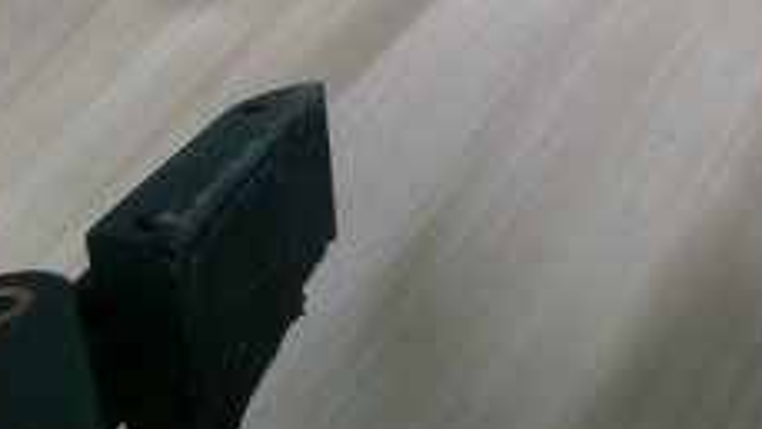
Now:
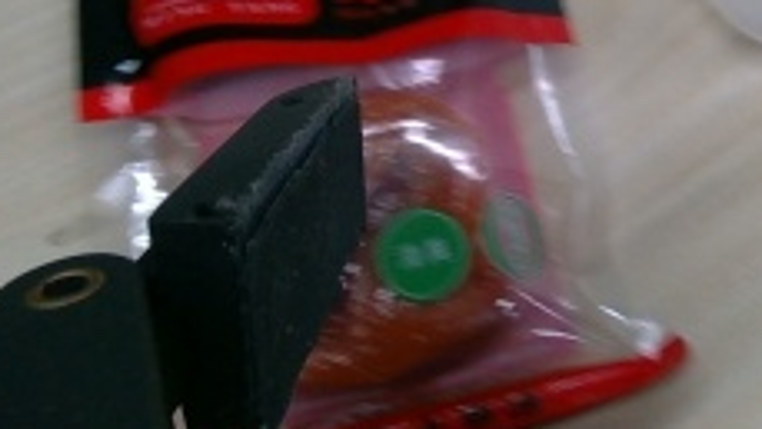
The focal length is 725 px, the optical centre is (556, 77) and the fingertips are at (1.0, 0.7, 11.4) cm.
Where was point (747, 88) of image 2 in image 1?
[189, 44]
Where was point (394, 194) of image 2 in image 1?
out of view
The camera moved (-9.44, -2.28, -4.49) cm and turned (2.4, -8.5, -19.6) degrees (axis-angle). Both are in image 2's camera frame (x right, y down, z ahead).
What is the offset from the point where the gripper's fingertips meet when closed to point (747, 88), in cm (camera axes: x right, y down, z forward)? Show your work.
Same point in image 1: (189, 44)
Lens distortion: small
Without the rotation = (189, 44) rotated by (-2.4, 8.5, 19.6) degrees = (340, -21)
Parallax in x = 340 − 747 = -407 px
Pixels from centre = 340 − 556 = -216 px
Depth = (focal length × move right − pixels from centre × move ahead) / parallax = (725 × (-9.44) − (-216) × (-4.49)) / (-407) = (-6844 − 969.84) / (-407) = -7813.84 / (-407) = 19.2 cm
Right of the camera = (x − centre x) × depth / focal length = (747 − 556) × 19.2 / 725 = 5.1 cm
Down from the camera = (y − centre y) × depth / focal length = (88 − 77) × 19.2 / 725 = 0.3 cm
Offset = (right, down, depth) − fingertips = (5.1, 0.3, 19.2) − (1.0, 0.7, 11.4) = (4.1, -0.4, 7.8) cm
Between the fingers? no
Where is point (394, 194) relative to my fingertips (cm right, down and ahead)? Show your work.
Same point in image 1: out of view, so can't triangulate
Depth by eye ≈ 14.6 cm
Right of the camera = (x − centre x) × depth / focal length = (394 − 556) × 14.6 / 725 = -3.3 cm
Down from the camera = (y − centre y) × depth / focal length = (194 − 77) × 14.6 / 725 = 2.4 cm
Offset = (right, down, depth) − fingertips = (-3.3, 2.4, 14.6) − (1.0, 0.7, 11.4) = (-4.3, 1.7, 3.2) cm
Between the fingers? no
